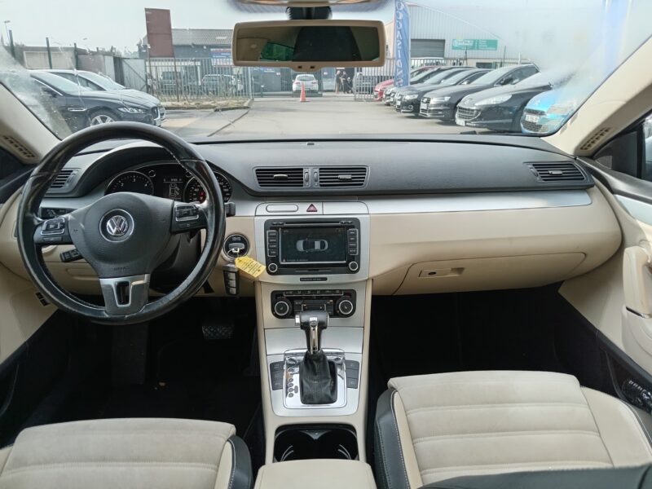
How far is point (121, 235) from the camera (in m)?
0.846
